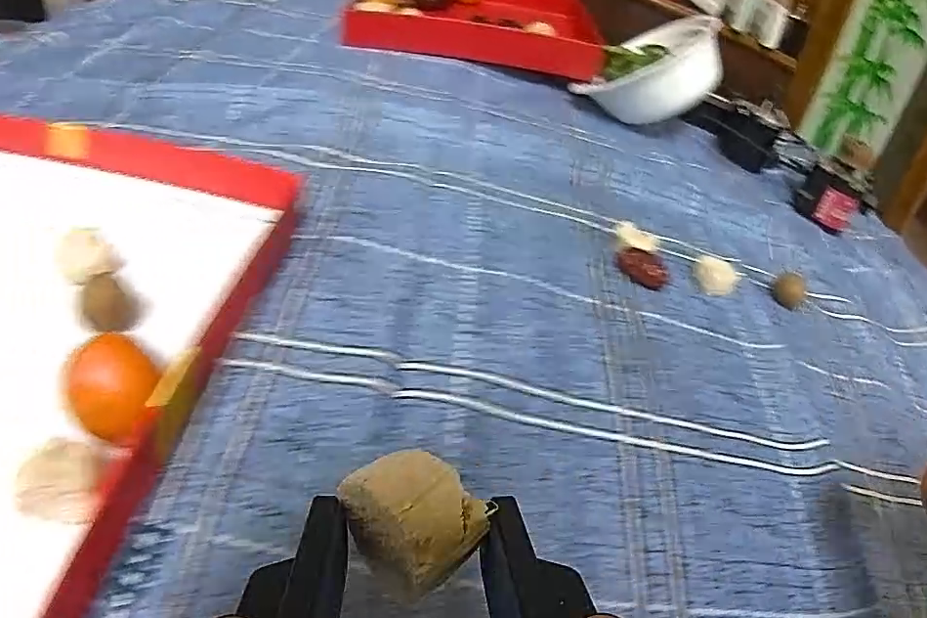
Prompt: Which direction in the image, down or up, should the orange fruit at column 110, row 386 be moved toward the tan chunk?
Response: down

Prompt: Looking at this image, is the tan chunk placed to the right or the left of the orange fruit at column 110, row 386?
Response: right

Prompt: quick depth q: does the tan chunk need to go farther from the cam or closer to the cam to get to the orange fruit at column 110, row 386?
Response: farther

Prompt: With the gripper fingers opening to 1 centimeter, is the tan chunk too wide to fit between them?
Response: Yes.

